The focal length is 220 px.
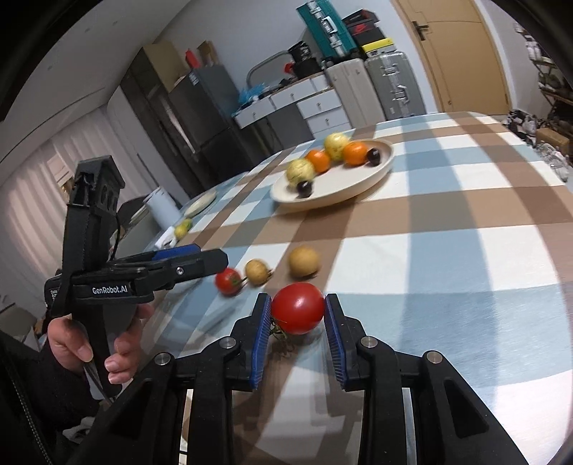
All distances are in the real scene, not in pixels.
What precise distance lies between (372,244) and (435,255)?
0.06 metres

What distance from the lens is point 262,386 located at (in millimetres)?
135

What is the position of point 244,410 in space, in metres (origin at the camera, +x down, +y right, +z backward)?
(0.117, -0.038, -0.123)

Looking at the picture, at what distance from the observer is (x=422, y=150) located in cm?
28.9

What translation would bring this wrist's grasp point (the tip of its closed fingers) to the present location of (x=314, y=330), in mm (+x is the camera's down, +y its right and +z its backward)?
(25, 13, -26)

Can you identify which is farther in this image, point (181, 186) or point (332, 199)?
point (181, 186)

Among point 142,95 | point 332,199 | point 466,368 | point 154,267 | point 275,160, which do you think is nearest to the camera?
point 466,368

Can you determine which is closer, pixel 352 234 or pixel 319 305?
pixel 319 305

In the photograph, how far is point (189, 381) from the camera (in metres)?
0.06

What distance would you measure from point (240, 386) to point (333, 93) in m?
1.94

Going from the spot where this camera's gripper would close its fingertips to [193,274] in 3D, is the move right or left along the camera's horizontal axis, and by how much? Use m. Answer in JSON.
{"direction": "left", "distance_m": 0.077}

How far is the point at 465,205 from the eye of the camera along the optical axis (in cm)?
17.0

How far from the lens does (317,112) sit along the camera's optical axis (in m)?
1.64

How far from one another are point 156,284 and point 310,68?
2010 mm

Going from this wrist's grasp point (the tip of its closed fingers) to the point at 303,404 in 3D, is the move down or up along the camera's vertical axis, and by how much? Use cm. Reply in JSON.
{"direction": "down", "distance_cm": 6.3}

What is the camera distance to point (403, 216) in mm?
203

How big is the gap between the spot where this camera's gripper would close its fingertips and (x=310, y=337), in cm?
3.9

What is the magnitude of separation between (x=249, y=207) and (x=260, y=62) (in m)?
2.36

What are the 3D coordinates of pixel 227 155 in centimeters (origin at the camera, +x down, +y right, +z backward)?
(-103.2, -77.5, -223.3)

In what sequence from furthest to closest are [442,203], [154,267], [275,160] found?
[275,160] → [442,203] → [154,267]

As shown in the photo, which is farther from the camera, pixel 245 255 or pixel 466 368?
pixel 245 255

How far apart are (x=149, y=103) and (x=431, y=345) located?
10.954 feet

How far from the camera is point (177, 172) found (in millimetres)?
2678

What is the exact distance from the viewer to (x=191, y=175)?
2.65 meters

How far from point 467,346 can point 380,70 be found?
184.5cm

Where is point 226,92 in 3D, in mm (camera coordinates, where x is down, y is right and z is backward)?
(-1683, -762, -1849)

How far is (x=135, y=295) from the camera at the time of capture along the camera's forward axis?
0.395 feet
